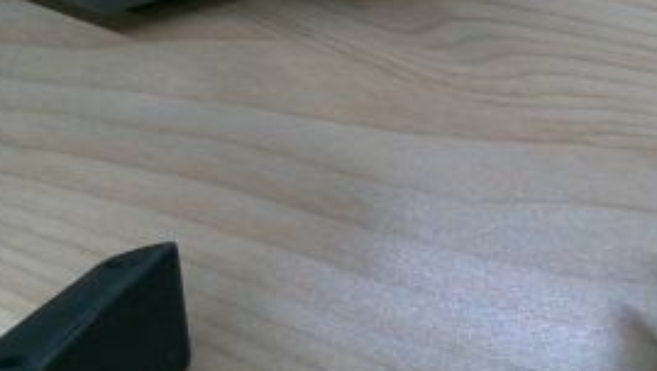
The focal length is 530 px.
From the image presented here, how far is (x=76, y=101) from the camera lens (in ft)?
0.308

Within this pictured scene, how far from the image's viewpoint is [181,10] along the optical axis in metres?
0.104

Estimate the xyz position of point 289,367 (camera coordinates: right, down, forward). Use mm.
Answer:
(-5, 23, 67)

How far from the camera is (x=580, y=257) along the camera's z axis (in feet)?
0.234

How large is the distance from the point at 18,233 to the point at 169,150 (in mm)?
24

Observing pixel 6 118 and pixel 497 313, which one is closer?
pixel 497 313

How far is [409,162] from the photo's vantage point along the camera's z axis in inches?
3.24

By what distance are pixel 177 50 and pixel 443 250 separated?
0.059 metres

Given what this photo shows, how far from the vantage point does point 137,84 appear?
95mm

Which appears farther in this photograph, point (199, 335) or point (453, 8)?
point (453, 8)

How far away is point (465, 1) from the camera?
10.1 cm

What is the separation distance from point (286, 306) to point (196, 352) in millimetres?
13

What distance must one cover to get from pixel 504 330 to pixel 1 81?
0.092m

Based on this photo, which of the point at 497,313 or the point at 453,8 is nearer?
the point at 497,313

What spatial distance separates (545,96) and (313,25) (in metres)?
0.043

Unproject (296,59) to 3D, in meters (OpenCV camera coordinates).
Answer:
(-0.005, -0.022, 0.096)

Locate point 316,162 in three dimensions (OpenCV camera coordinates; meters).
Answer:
(-0.002, -0.003, 0.083)

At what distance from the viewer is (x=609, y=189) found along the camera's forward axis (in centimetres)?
7.7

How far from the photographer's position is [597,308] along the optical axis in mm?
67

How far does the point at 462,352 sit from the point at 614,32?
0.067 m

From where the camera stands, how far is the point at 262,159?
0.278 feet
